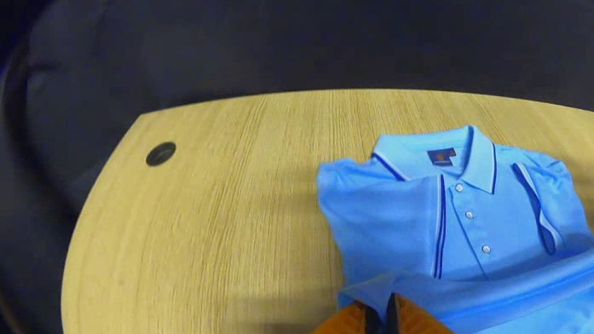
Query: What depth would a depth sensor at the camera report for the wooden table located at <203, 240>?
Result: Approximately 299 millimetres
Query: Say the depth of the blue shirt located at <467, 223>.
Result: Approximately 246 millimetres
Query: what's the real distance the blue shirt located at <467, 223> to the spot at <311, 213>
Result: Approximately 176 millimetres
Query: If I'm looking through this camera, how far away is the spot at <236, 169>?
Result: Approximately 377 millimetres
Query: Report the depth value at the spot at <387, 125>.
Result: Approximately 398 millimetres
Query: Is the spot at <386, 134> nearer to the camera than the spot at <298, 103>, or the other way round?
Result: The spot at <386, 134>
